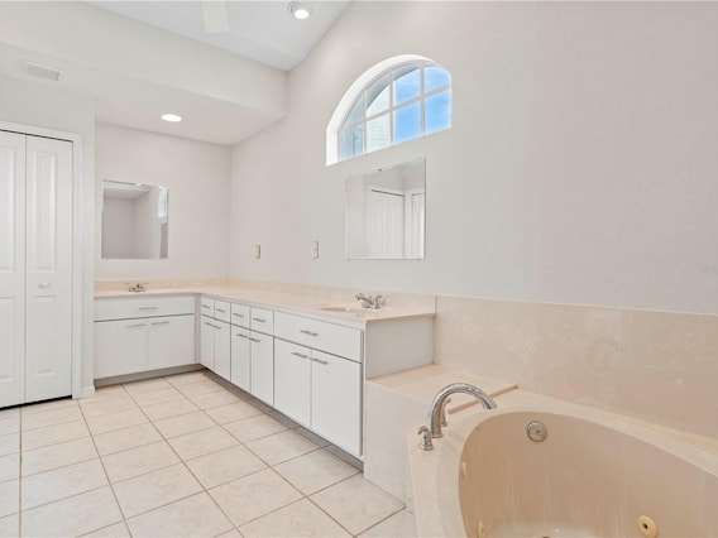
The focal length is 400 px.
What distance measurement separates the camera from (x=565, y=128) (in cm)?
186

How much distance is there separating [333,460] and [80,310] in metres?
2.40

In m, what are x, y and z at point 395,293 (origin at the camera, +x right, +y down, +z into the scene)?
(0.23, 0.16, 2.65)

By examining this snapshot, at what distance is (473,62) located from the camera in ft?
7.29

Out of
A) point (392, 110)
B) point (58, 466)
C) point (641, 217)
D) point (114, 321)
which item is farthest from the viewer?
point (114, 321)

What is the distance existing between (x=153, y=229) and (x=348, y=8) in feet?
9.27

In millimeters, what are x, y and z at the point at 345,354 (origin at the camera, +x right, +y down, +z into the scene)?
(-76, 468, 2182)

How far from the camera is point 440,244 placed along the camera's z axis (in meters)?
2.38

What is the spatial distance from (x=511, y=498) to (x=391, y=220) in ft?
5.66

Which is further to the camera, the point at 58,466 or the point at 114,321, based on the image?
the point at 114,321

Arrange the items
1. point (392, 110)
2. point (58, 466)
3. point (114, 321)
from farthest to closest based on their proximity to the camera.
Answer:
point (114, 321), point (392, 110), point (58, 466)

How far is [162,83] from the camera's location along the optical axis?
9.70ft

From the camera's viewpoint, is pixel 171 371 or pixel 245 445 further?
pixel 171 371

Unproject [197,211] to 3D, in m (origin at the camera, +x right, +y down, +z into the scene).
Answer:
(-1.82, -0.65, 4.42)

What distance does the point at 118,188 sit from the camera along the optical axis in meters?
3.89

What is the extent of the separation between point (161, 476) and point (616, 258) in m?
2.42

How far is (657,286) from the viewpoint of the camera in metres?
1.62

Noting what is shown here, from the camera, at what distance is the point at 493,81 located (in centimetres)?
213

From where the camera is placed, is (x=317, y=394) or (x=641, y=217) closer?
(x=641, y=217)

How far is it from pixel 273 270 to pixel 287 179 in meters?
0.89

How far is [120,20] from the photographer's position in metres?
2.77

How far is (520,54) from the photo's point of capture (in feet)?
6.65

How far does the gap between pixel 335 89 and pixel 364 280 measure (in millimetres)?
1553
